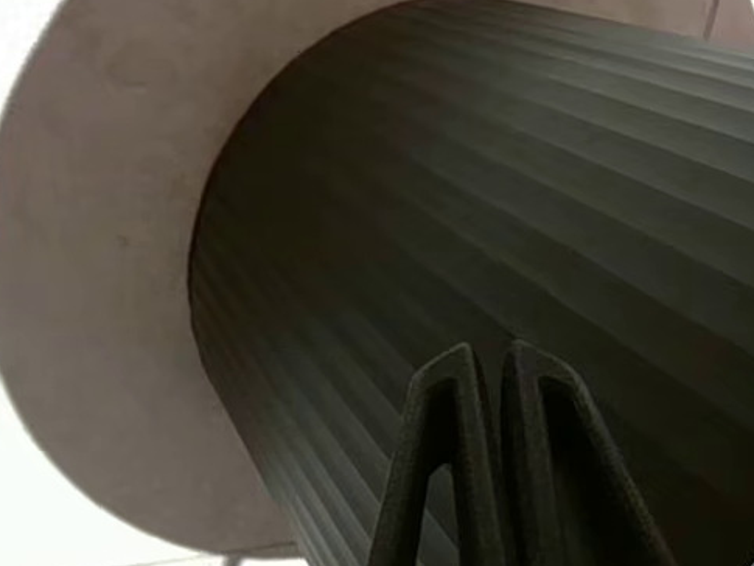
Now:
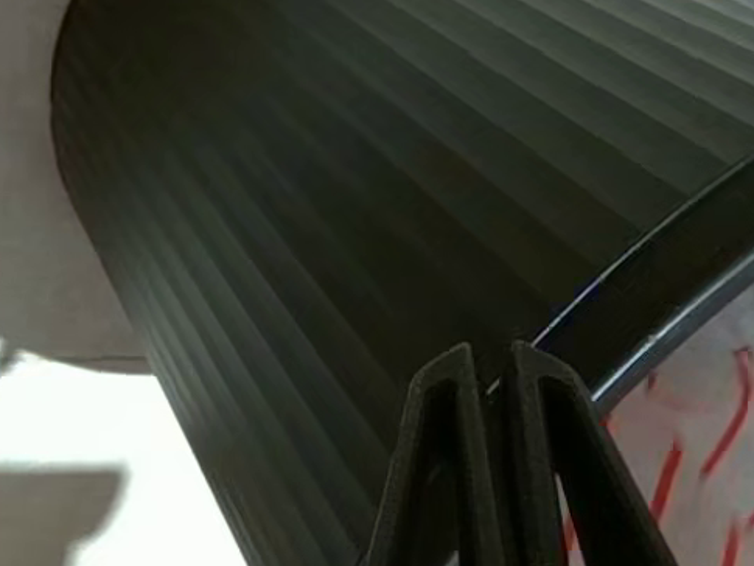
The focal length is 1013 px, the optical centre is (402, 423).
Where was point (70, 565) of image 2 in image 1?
out of view
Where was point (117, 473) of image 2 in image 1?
out of view
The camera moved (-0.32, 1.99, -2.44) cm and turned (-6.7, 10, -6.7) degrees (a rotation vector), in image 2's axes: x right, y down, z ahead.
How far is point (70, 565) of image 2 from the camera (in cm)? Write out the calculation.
Match in image 1: out of view, so can't triangulate
Estimated depth ≈ 51.6 cm
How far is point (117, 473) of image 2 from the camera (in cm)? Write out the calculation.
Match in image 1: out of view, so can't triangulate
Estimated depth ≈ 49.3 cm
